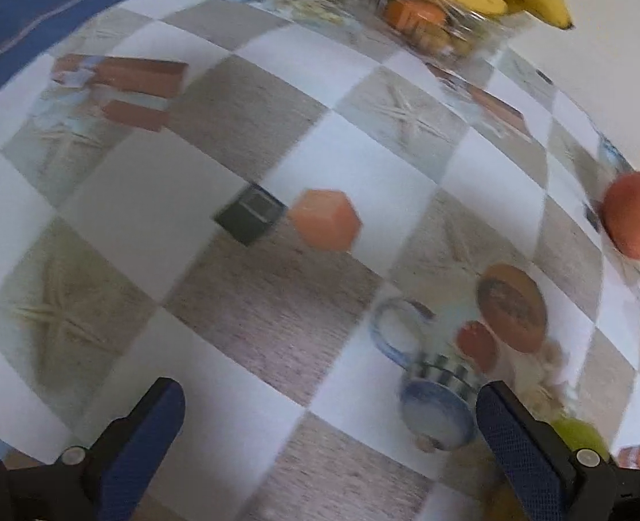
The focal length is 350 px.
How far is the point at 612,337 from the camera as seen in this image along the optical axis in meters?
0.169

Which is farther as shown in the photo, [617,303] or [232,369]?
[617,303]

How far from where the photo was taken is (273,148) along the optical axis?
0.507 feet

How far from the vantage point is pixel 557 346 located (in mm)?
158

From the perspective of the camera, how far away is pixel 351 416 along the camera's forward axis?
12.4 cm

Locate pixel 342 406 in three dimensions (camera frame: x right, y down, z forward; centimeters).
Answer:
(0.9, 5.5, 12.5)

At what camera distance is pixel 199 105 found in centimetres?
15.4

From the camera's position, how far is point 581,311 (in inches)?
6.62

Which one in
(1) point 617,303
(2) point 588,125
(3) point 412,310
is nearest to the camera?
(3) point 412,310

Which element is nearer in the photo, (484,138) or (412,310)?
(412,310)

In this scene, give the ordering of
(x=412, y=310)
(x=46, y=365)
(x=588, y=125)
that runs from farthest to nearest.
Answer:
(x=588, y=125), (x=412, y=310), (x=46, y=365)

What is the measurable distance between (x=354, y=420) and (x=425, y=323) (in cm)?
5.1

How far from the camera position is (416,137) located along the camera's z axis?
0.178 meters

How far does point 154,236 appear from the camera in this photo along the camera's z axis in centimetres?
12.9

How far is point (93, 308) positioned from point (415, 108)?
0.192 metres

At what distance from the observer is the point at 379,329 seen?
0.139m

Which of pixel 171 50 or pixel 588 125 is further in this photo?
pixel 588 125

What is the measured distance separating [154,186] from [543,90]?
34.1 centimetres

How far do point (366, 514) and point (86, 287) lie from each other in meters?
0.141

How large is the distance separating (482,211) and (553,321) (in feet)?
0.242

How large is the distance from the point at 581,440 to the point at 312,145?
0.191 meters

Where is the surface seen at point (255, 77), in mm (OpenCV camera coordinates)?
(-34, -98, 168)

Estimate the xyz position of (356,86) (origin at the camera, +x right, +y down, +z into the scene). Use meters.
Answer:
(0.020, -0.098, 0.182)
